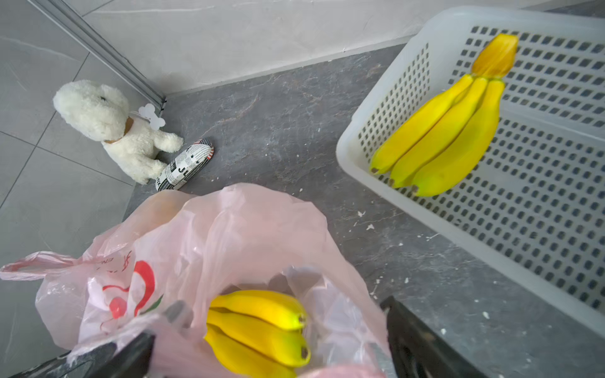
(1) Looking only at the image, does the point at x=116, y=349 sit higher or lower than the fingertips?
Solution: In the image, the point at x=116, y=349 appears lower than the fingertips.
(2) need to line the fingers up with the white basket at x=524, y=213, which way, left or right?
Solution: My answer: right.
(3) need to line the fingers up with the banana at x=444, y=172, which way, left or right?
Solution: My answer: right.
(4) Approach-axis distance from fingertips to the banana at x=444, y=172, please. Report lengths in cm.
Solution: 14.9 cm more.
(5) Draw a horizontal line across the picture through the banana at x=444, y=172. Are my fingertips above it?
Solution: No.
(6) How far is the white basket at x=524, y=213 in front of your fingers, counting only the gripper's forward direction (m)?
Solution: 0.167 m or so.
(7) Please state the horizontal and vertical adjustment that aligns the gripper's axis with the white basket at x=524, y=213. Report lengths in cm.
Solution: Shift 29.3 cm right and 5.7 cm down.
